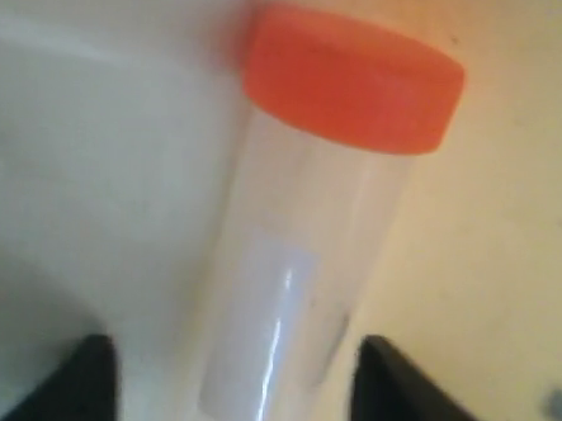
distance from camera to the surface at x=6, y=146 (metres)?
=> about 0.079 m
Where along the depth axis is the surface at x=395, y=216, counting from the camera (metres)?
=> about 0.129 m
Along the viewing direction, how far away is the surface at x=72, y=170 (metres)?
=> about 0.086 m
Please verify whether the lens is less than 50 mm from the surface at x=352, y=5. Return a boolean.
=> false
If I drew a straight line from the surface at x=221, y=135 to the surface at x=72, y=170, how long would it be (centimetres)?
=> about 2.4 cm
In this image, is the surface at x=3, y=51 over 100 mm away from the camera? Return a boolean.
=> false
